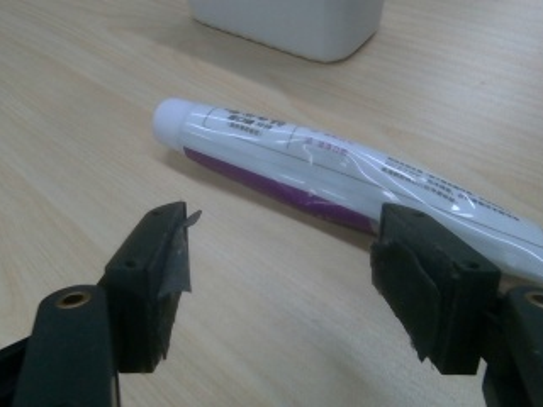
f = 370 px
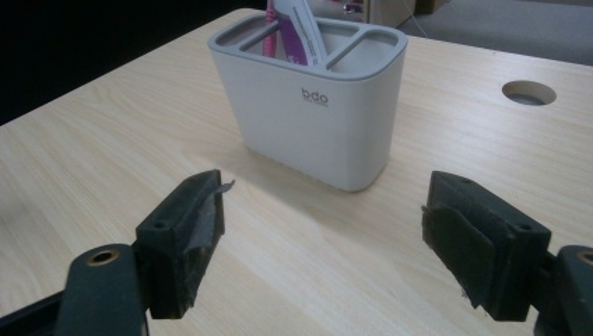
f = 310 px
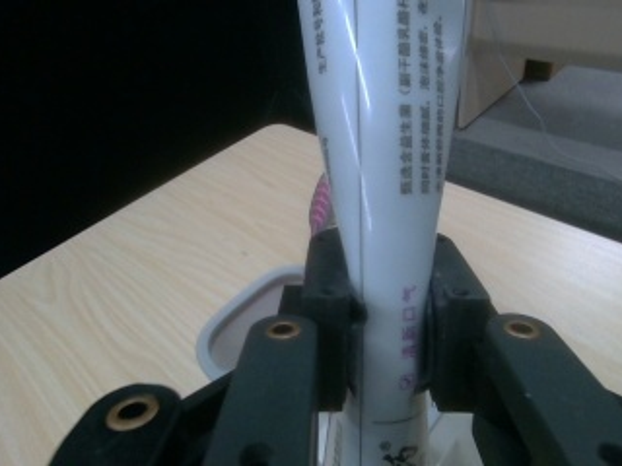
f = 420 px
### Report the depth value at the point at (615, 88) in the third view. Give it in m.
1.83 meters

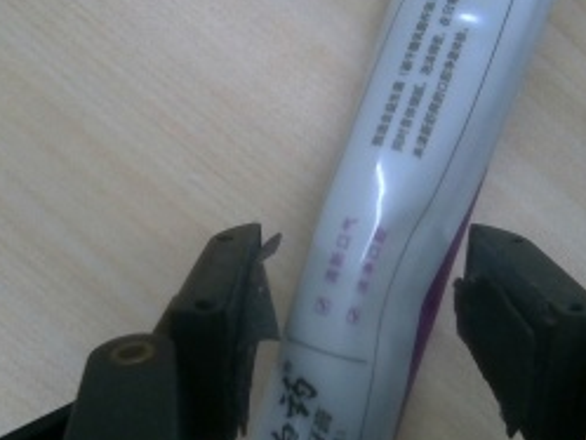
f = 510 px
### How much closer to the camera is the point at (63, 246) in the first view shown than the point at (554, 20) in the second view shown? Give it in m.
1.62 meters

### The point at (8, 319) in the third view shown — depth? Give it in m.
0.41 meters

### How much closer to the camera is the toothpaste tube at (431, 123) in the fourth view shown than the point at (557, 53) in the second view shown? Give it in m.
1.44 meters

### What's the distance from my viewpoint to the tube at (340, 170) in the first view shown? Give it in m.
0.16 meters

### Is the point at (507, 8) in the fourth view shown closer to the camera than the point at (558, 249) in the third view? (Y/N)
Y

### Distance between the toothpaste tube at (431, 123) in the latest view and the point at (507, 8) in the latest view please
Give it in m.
0.03 meters

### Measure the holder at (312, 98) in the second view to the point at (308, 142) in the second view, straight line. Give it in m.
0.05 meters

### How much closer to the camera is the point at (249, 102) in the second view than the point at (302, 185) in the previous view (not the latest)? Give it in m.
0.24 meters

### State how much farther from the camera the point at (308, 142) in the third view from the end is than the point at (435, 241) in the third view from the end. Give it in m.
0.15 meters

